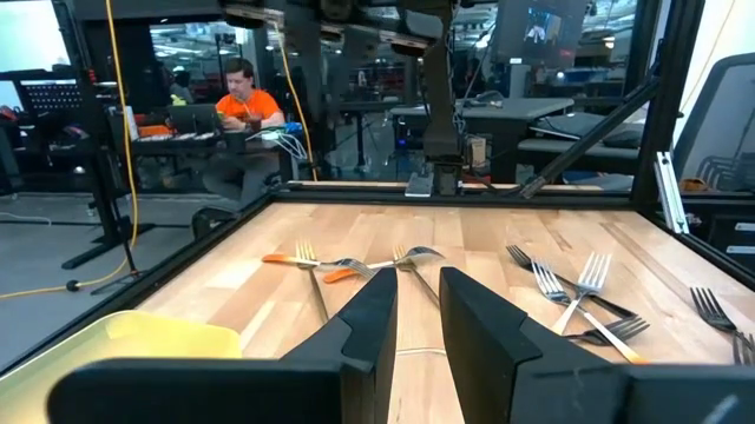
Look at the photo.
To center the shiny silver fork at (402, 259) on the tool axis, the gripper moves 18mm right and 180mm down.
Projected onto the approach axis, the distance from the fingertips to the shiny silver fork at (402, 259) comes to 377mm.
